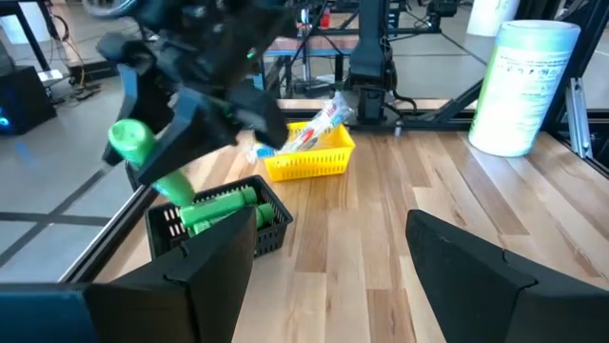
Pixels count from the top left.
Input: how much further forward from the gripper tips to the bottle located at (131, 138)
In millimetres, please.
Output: 118 mm
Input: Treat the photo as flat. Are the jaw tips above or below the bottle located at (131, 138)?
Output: below
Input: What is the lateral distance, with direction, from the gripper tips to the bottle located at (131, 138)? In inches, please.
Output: left 5.3 in
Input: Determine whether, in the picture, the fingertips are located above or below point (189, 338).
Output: above
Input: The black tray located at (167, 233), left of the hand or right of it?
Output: left
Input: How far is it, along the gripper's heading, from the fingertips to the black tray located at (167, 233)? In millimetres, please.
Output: 253 mm
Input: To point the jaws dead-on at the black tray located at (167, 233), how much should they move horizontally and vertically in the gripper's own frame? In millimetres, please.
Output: left 192 mm; down 154 mm
